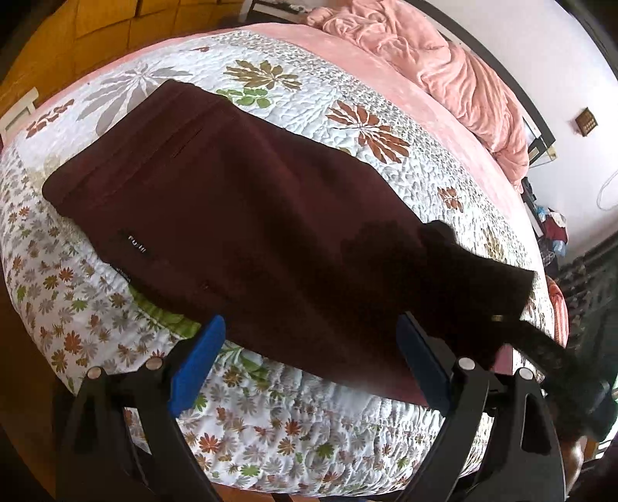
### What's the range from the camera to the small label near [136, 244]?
That's 136 mm.

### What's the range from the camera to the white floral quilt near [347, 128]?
That's 339 mm.

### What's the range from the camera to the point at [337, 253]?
That's 206 mm.

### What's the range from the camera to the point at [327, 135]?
That's 307 mm.

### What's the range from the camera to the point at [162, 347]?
That's 127 mm.

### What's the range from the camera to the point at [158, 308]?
That's 140 mm.

